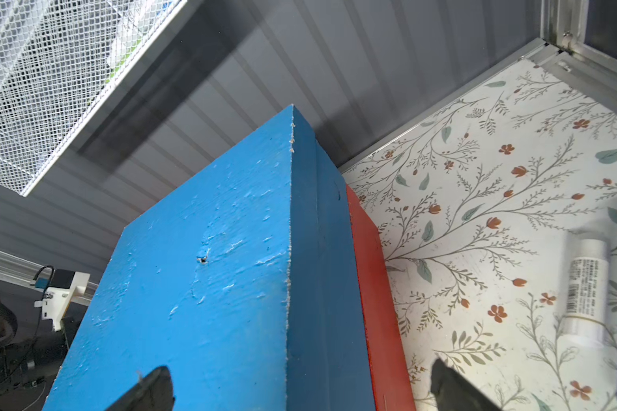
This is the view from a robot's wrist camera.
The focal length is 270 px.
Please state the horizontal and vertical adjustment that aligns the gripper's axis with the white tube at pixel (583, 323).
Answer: Shift 240 mm to the right and 82 mm down.
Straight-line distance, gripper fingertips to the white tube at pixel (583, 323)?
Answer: It's 277 mm.
